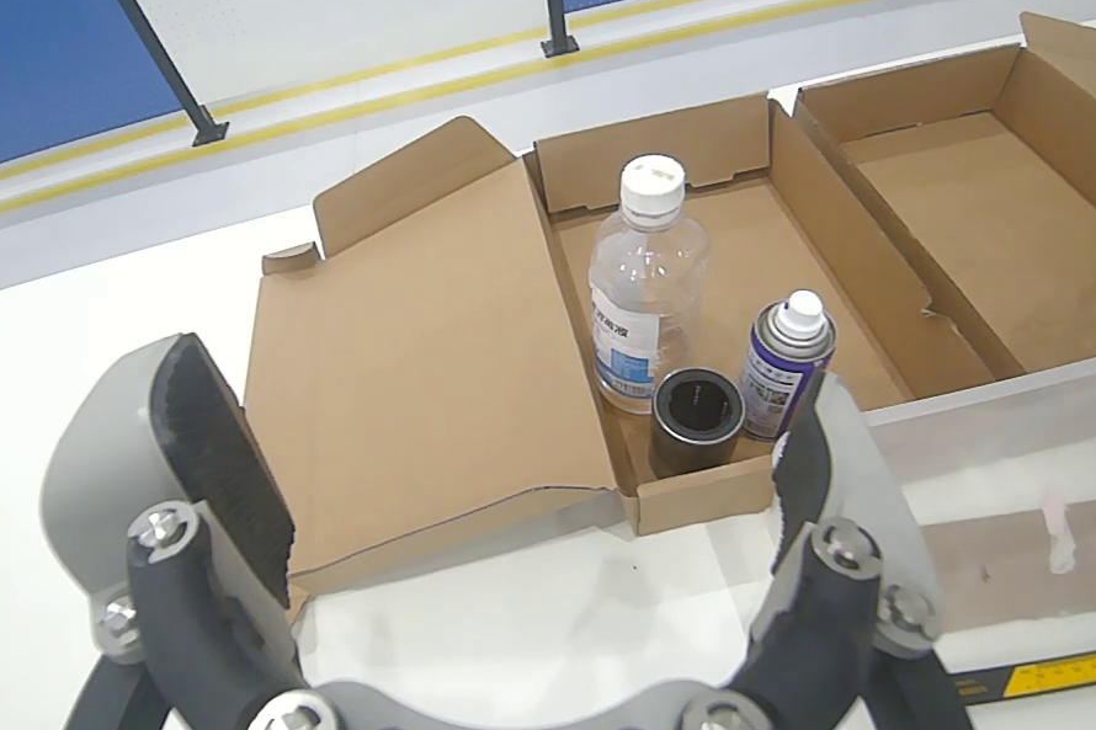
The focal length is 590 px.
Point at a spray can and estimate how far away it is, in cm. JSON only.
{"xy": [788, 358], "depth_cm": 31.2}
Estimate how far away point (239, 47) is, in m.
2.204
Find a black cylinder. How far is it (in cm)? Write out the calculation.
Pixel: (698, 420)
Opposite edges: (693, 471), (700, 368)
Size in pixels = sqrt((700 - 693)^2 + (471 - 368)^2) = 103 px
Actual size ≈ 5.9 cm
Distance = focal length * actual size / size in pixels = 590 * 5.9 / 103 = 33.8 cm
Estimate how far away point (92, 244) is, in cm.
211.9
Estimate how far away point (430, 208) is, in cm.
51.5
